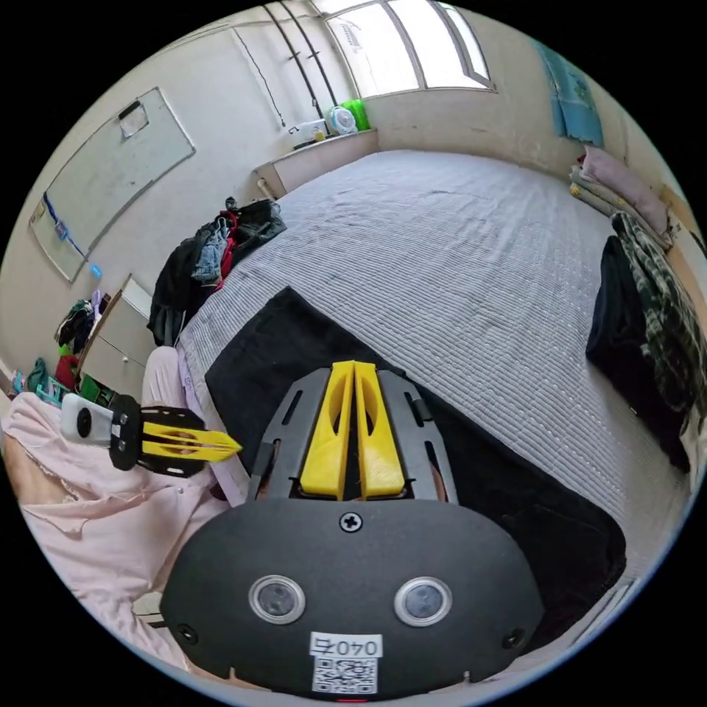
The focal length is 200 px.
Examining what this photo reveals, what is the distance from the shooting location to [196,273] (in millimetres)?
546

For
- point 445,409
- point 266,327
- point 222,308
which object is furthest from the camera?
point 222,308

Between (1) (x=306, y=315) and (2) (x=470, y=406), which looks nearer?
(2) (x=470, y=406)

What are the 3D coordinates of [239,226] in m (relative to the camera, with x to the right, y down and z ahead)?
(-0.509, -0.599, 0.725)

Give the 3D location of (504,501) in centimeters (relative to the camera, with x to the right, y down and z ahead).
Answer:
(17.6, 16.5, 16.5)

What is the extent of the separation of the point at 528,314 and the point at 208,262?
0.944 metres

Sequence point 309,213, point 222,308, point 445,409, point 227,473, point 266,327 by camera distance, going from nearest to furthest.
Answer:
point 445,409
point 227,473
point 266,327
point 222,308
point 309,213

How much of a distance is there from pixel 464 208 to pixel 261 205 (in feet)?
2.771

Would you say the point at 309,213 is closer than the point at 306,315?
No

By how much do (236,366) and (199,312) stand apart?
1.272 feet

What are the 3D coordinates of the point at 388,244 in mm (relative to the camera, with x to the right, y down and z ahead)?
(99, -323, 519)

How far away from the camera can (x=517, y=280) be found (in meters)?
0.359

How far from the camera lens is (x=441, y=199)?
617 mm

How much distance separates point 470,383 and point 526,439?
0.411ft

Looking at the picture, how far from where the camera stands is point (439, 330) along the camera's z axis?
13.79 inches

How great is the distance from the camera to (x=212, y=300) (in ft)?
2.023

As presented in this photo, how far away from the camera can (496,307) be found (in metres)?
0.342

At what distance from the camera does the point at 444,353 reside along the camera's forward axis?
1.071 feet

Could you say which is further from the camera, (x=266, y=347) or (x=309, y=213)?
(x=309, y=213)

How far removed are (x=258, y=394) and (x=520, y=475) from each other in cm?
43.4

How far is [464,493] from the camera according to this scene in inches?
7.52

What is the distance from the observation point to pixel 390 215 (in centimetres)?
61.8

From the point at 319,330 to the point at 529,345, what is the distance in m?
0.397
